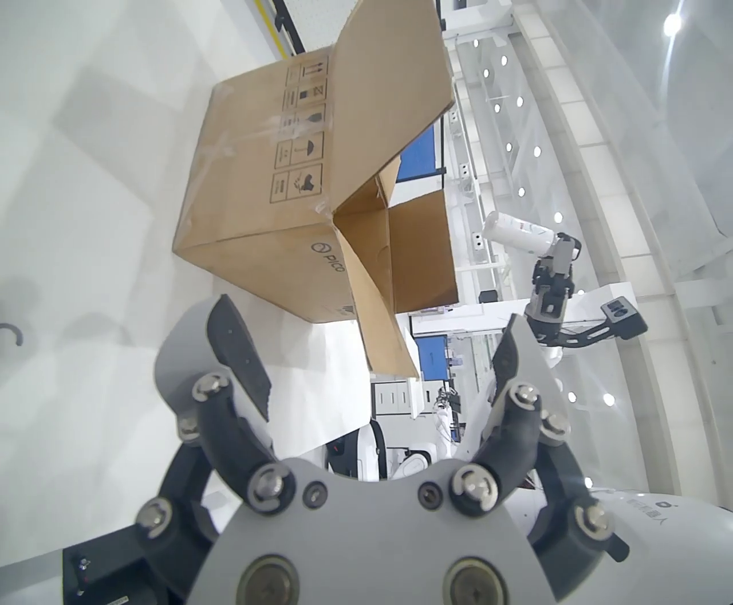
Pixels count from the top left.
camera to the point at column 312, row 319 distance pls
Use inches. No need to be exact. 19
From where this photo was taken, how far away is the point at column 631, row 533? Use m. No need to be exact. 0.28
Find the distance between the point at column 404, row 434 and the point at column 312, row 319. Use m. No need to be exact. 2.85
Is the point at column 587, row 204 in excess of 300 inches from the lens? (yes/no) No
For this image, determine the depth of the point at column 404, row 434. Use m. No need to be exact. 2.94
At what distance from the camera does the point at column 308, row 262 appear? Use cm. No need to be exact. 27
